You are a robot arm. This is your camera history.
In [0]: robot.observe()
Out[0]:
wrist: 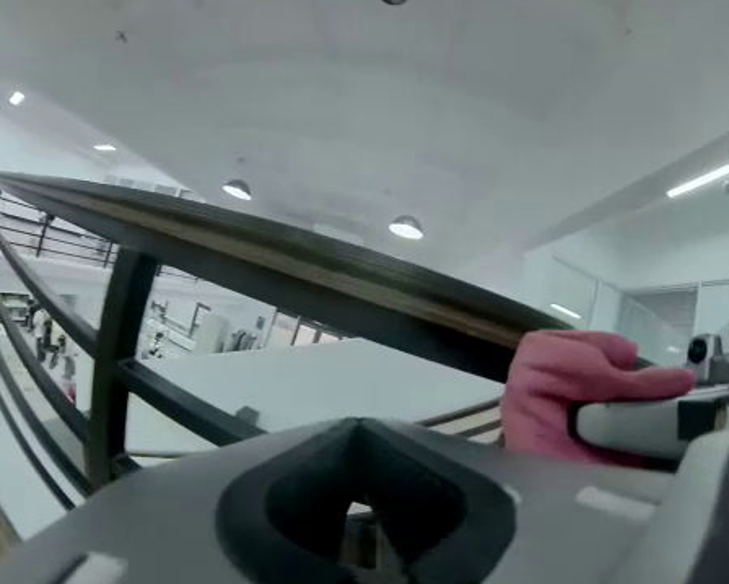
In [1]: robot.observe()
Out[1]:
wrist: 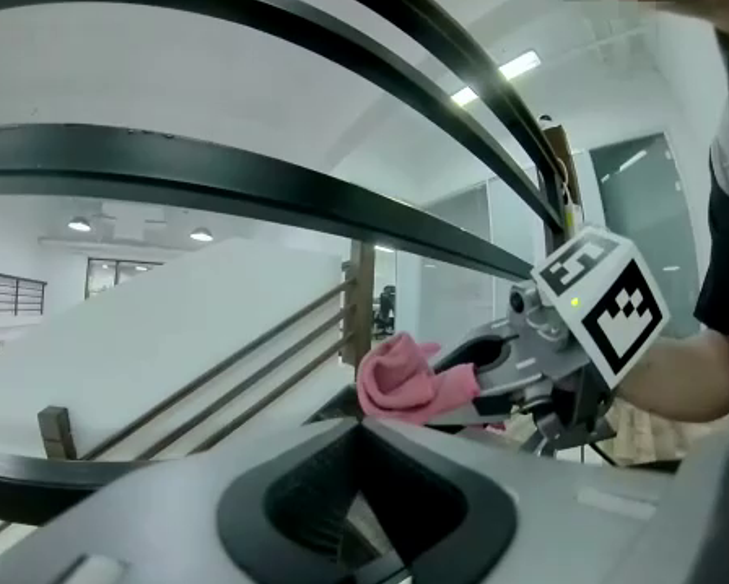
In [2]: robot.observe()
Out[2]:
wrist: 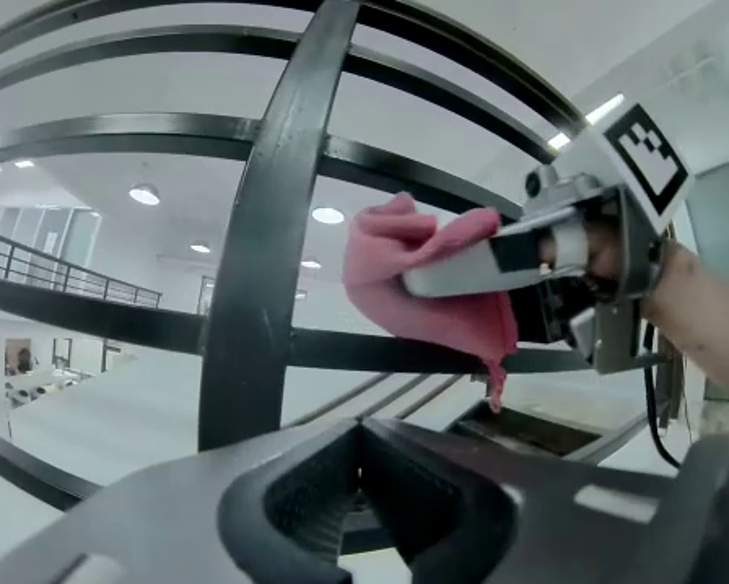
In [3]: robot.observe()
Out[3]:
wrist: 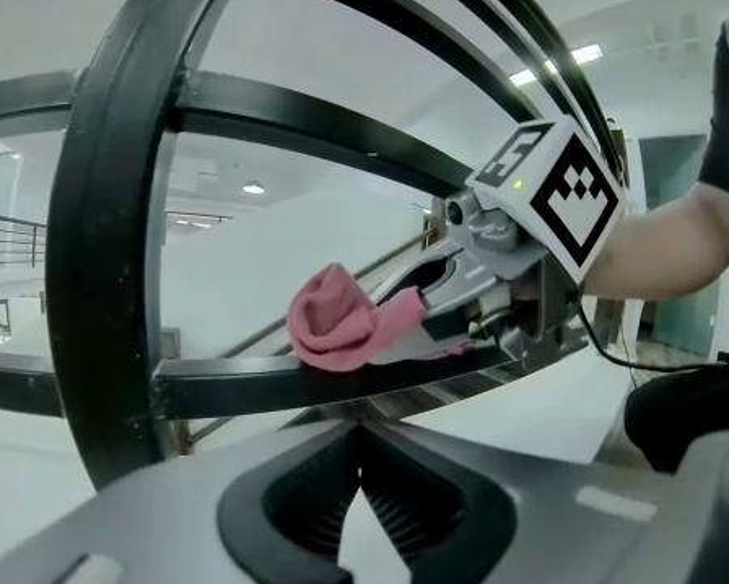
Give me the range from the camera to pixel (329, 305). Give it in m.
0.15 m

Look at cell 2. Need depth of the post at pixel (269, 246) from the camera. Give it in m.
0.18 m

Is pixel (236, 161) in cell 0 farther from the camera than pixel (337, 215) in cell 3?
yep

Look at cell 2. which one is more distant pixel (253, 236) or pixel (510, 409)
pixel (510, 409)

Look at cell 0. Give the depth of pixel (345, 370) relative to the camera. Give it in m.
1.58 m

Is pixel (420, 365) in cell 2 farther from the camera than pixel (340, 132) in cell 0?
nope

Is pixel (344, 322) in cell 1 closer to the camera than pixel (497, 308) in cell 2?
nope

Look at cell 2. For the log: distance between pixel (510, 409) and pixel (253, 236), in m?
1.82 m

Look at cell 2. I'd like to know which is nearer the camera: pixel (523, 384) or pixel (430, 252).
pixel (430, 252)

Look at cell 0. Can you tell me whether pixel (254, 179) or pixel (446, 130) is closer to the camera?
pixel (446, 130)

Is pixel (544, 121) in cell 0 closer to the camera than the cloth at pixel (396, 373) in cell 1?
nope

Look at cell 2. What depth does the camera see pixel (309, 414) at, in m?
1.40 m

